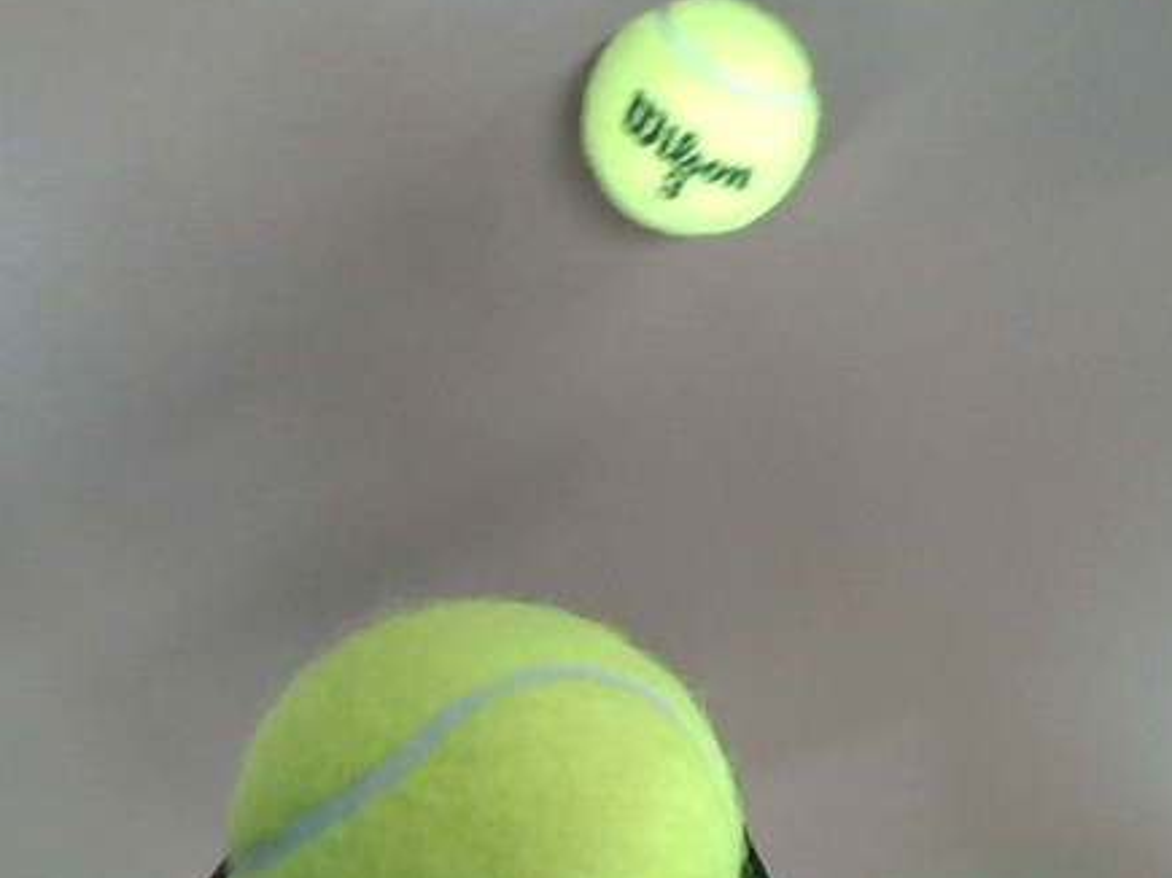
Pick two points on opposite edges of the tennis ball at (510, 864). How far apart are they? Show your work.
Real size ≈ 5.7 cm
Edge pixels: (230, 864), (742, 864)
Apparent size = 742 - 230 = 512 px
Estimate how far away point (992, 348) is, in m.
0.38
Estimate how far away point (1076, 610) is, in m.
0.43
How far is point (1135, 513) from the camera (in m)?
0.41
